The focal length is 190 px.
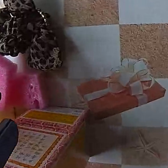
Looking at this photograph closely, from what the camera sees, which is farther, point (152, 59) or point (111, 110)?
point (111, 110)

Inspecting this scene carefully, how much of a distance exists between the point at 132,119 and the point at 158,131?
36 mm

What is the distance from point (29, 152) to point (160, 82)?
0.155 m

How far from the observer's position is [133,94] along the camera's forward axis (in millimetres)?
222

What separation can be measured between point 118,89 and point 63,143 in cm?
9.3

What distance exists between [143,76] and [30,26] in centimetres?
13.9

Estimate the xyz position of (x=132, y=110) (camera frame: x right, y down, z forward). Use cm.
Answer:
(5.7, 3.2, 22.7)

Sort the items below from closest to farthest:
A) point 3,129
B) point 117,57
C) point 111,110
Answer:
point 3,129 < point 117,57 < point 111,110

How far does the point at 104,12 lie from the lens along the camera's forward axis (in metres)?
0.206

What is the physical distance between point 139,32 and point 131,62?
0.035 meters

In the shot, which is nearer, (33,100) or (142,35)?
(142,35)

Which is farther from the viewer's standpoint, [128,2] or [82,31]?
[82,31]

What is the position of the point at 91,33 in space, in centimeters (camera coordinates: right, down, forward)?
(0.9, -5.8, 21.6)

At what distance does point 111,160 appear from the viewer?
255 millimetres

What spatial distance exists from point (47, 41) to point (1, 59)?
0.061 metres

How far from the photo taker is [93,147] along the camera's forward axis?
0.258 meters

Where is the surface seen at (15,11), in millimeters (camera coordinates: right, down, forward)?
(-78, -79, 198)

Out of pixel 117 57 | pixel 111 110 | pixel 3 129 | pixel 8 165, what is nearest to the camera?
pixel 3 129

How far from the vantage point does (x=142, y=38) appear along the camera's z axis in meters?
0.201

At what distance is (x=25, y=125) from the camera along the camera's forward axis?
0.670 ft

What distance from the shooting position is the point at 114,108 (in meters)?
0.233

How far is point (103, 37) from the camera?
21.3 centimetres

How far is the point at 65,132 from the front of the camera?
7.50 inches
